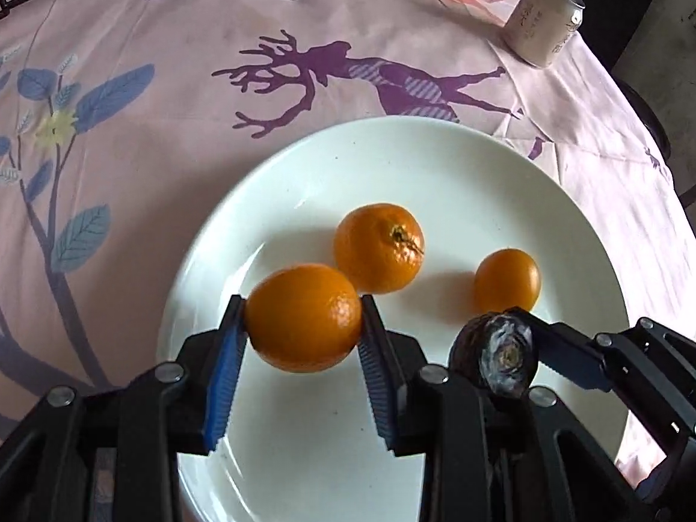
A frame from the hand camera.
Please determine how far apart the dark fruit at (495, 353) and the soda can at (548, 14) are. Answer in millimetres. 318 mm
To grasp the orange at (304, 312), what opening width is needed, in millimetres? 35 mm
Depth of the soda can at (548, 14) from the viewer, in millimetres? 253 mm
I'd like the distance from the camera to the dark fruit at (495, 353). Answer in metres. 0.117 m
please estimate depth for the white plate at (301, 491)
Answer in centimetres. 12.4 cm
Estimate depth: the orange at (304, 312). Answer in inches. 4.0 in
